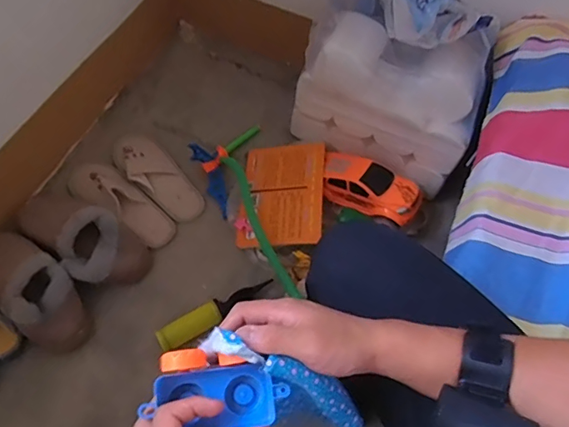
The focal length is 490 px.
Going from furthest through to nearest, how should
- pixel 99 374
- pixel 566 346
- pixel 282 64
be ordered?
pixel 282 64, pixel 99 374, pixel 566 346

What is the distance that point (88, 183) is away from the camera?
1.031 metres

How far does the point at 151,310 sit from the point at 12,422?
0.921 feet

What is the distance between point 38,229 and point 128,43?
0.583m

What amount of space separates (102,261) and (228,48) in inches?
27.01

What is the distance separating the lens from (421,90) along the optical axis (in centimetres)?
94.1

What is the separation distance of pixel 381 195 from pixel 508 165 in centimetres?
29.3

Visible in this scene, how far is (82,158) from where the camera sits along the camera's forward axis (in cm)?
112.7

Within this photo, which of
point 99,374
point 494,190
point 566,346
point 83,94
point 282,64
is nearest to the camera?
point 566,346

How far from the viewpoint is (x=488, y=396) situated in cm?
36.0

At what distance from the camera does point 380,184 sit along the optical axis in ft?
3.351

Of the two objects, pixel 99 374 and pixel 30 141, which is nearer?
pixel 99 374

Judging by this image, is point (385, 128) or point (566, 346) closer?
point (566, 346)

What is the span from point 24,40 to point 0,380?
583 mm

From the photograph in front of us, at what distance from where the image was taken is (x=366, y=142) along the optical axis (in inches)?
42.05

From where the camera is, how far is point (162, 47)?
1325mm

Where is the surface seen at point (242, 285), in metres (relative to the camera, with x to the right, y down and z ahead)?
(-0.081, 0.141, 0.964)

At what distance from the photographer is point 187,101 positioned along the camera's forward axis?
3.845 ft

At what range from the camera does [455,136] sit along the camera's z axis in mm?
945

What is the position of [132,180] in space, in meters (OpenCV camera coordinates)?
(-0.322, -0.069, 1.044)

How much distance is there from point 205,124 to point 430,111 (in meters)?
0.515

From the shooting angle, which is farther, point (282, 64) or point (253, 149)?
point (282, 64)

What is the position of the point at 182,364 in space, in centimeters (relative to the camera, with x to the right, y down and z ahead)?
(-7.9, 11.6, 38.2)
